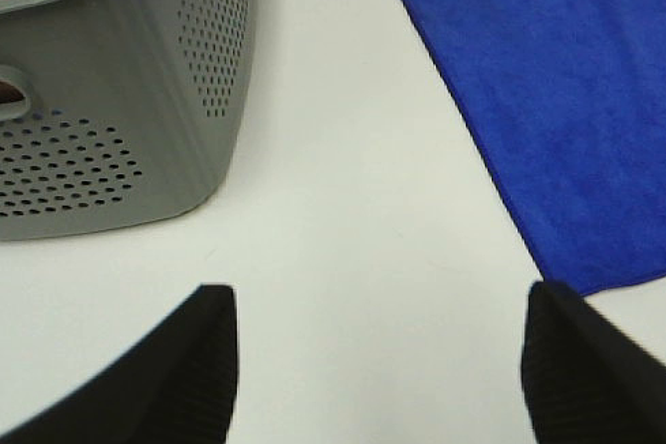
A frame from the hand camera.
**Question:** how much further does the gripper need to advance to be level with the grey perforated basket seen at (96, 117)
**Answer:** 9.8in

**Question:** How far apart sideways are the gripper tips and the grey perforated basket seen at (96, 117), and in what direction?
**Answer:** left by 5.9in

